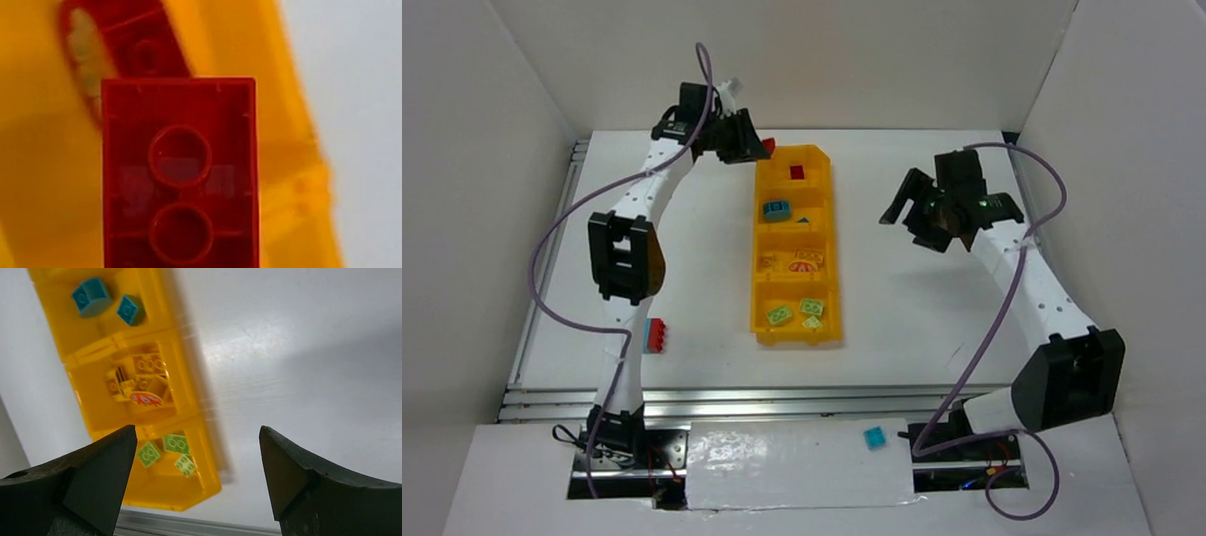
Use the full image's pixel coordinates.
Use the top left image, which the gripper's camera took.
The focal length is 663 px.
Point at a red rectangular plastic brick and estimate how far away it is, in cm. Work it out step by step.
Pixel: (180, 233)
Endpoints: (102, 235), (257, 234)
Apparent size = √((257 − 102)² + (235 − 234)²) = 155 px
Actual size ≈ 3.1 cm
Depth = focal length × actual size ÷ apparent size = 663 × 3.1 ÷ 155 = 13.3 cm
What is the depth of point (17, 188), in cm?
27.2
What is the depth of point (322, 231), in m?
0.316
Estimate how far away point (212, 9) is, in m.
0.308
